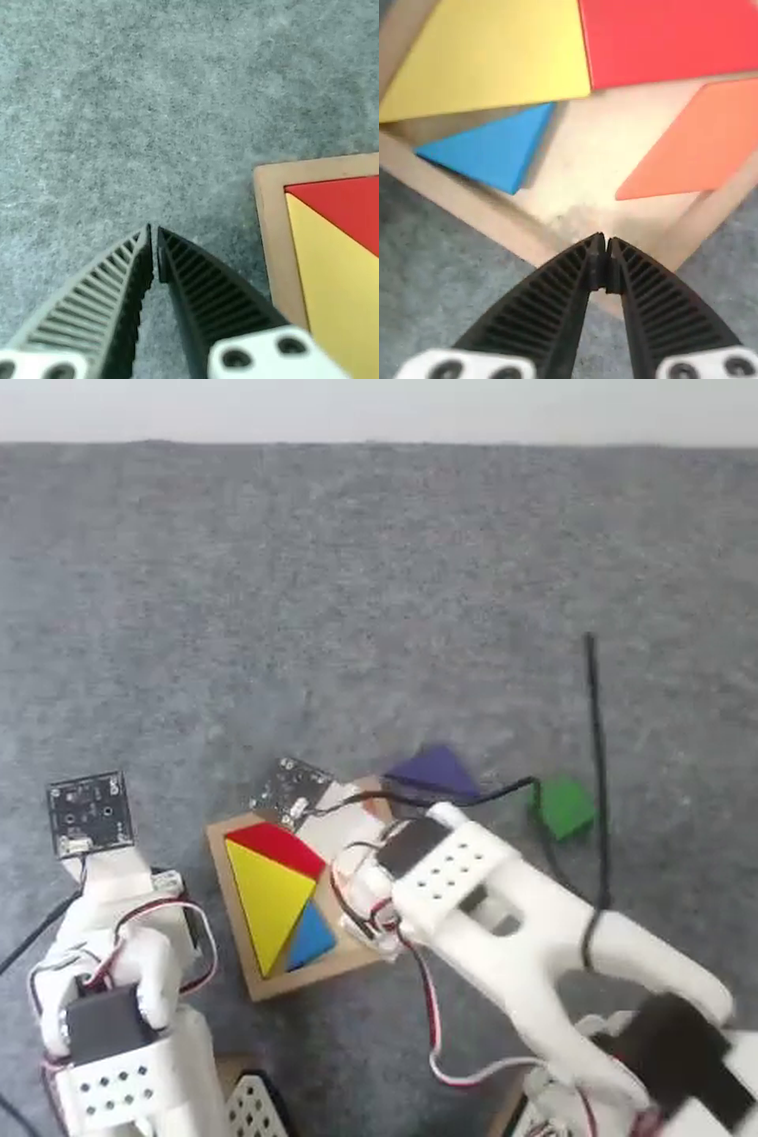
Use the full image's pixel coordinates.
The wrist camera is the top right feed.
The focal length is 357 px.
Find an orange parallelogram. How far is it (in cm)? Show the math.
Position in the image: (720, 134)
Edges: (685, 107), (744, 161)
Apparent span = sqrt((744 - 685)^2 + (161 - 107)^2) = 80 px
True span: about 2.9 cm
Distance from the camera = focal length * true span / apparent span = 357 * 2.9 / 80 = 12.9 cm
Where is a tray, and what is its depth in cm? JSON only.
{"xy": [468, 208], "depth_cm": 13.0}
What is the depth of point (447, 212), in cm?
13.8
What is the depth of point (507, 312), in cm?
9.0
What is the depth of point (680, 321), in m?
0.09
